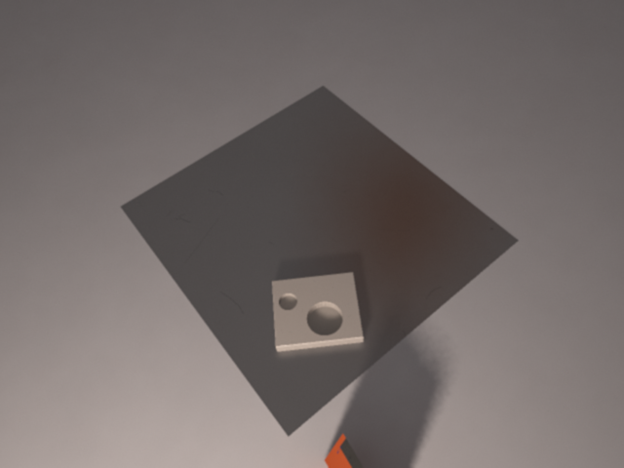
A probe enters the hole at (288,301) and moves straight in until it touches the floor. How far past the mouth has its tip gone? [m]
0.006m
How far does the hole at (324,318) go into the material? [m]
0.011m
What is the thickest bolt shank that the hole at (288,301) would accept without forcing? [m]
0.017m
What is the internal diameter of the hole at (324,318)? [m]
0.033m
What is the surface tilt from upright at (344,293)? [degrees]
90 deg
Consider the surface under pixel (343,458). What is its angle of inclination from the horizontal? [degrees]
73 deg
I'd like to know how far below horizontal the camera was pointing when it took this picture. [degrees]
57 deg
